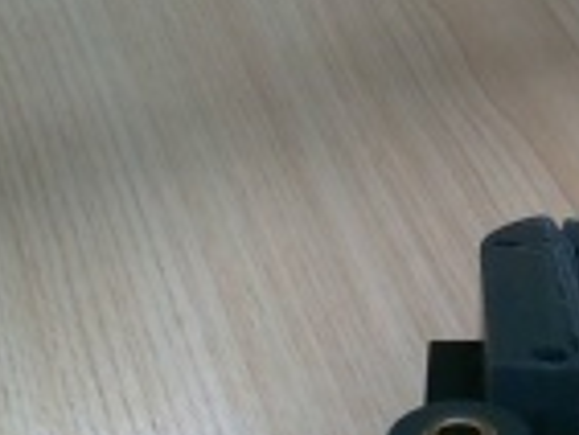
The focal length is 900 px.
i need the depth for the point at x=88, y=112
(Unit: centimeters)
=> Approximately 17.8 centimeters.
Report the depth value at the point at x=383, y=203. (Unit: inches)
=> 6.2 inches or so.
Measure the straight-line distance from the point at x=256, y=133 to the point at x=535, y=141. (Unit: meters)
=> roughly 0.052 meters
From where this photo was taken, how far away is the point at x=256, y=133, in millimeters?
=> Estimated at 171 millimeters.
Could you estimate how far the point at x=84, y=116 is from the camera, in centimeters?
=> Roughly 17.7 centimeters from the viewpoint.
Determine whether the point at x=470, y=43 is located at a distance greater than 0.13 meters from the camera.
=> Yes
